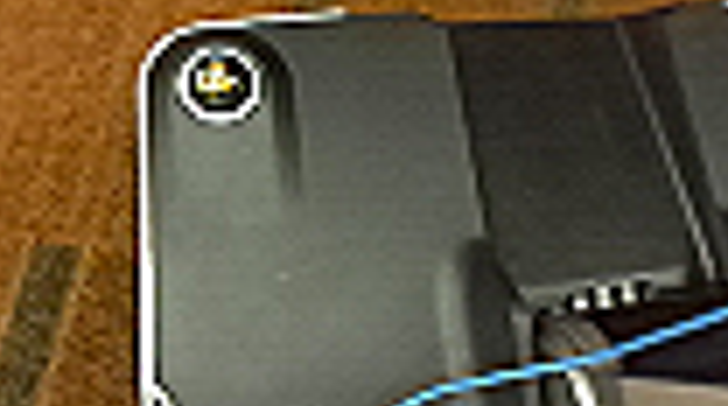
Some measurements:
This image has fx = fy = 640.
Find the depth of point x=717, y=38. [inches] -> 20.3 inches.
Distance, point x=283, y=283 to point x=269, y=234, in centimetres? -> 3.3 centimetres.
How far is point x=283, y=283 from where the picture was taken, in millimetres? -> 417 millimetres.
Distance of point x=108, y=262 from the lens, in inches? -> 27.3 inches.
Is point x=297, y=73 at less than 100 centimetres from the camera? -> Yep.
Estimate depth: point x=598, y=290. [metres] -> 0.458 metres.
